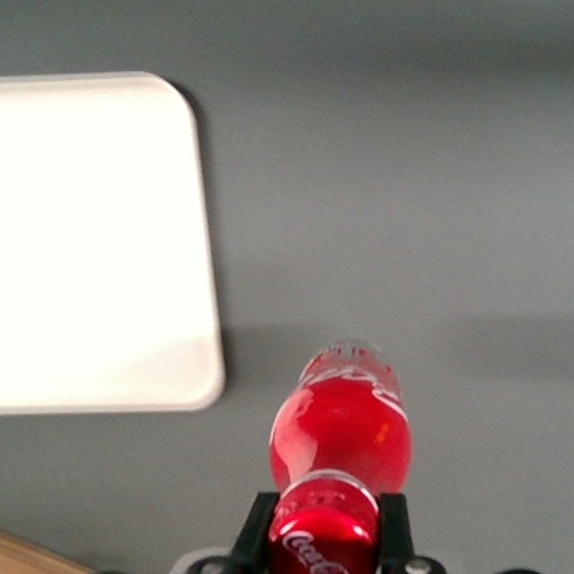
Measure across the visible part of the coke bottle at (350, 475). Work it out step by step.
Actual span ≈ 4.4 cm
Edges: (271, 474), (404, 476)
Apparent span = sqrt((404 - 271)^2 + (476 - 474)^2) = 133 px
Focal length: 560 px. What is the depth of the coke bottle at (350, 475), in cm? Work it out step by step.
Depth = focal length * actual span / apparent span = 560 * 4.4 / 133 = 18.5 cm
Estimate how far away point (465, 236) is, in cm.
44.7
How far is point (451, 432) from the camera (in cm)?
49.8
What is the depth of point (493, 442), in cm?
50.1
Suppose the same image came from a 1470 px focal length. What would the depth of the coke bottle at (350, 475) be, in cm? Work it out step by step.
Depth = focal length * actual span / apparent span = 1470 * 4.4 / 133 = 48.6 cm
